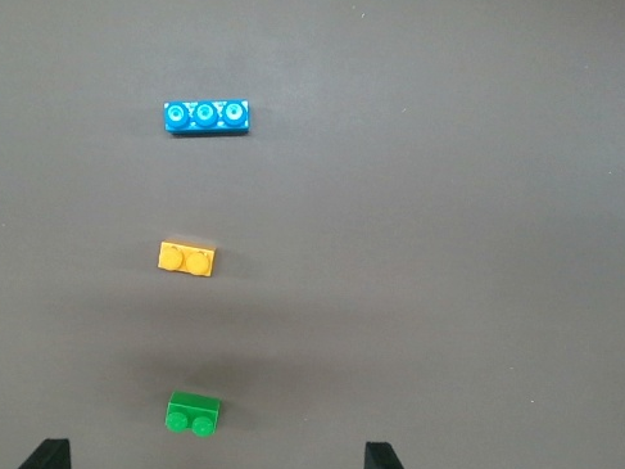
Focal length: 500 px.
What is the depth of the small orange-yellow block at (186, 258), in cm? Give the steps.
Physical size ~ 6.1 cm
Endpoints: (160, 254), (212, 263)
Size in pixels = sqrt((212 - 160)**2 + (263 - 254)**2) = 53 px
Depth = focal length * physical size / size in pixels = 500 * 6.1 / 53 = 57.5 cm
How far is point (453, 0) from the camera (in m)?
0.569
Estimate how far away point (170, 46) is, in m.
0.577
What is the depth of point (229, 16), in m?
0.571
